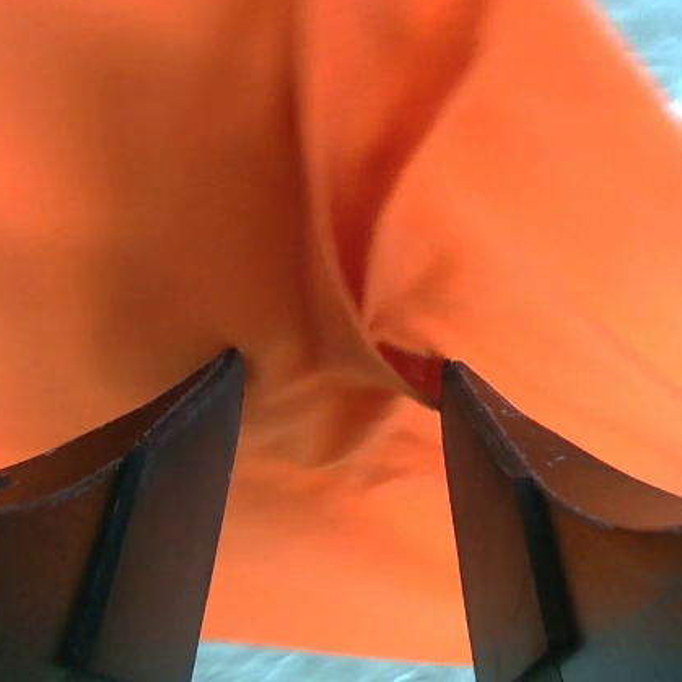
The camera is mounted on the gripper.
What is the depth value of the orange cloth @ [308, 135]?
15 centimetres
